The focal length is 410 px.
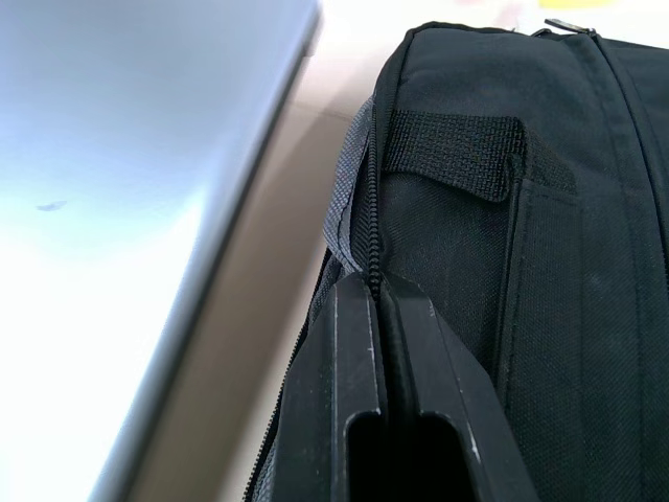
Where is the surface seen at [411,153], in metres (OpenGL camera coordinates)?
(0.023, 0.029, -0.124)

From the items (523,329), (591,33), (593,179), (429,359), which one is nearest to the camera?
(429,359)

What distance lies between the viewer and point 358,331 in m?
0.070

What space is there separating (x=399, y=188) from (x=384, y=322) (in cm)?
5.4

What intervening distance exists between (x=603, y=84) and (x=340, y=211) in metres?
0.146

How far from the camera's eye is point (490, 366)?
95 millimetres

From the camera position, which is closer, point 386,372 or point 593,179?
point 386,372

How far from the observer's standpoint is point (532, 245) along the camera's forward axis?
11.3 centimetres

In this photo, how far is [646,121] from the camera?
161 millimetres

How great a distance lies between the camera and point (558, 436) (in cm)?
8.9

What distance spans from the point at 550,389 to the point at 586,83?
144mm

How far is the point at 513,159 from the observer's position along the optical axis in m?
0.121

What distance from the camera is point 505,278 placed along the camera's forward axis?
0.107 meters

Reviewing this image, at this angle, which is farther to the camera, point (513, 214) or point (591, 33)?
point (591, 33)

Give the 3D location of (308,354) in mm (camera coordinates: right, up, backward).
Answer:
(-4, -17, -67)

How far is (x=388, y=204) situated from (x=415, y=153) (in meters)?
0.021

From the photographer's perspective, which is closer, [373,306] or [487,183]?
[373,306]

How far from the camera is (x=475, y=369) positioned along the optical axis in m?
0.065

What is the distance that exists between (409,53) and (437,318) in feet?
0.418

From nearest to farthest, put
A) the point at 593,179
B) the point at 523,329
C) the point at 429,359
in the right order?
1. the point at 429,359
2. the point at 523,329
3. the point at 593,179

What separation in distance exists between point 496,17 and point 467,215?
260 mm

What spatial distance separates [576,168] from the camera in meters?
0.142

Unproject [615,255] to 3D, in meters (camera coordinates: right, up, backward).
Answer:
(0.085, -0.002, -0.122)
